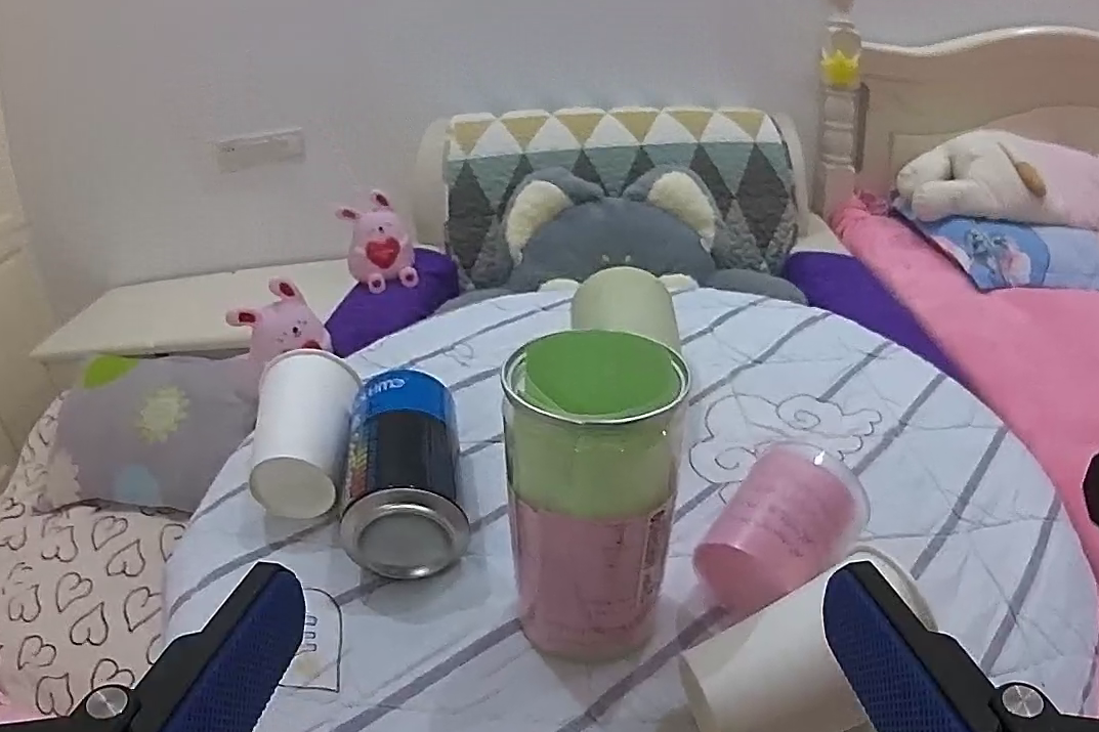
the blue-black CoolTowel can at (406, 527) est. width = 55 millimetres
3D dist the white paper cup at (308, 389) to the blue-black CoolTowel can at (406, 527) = 123 millimetres
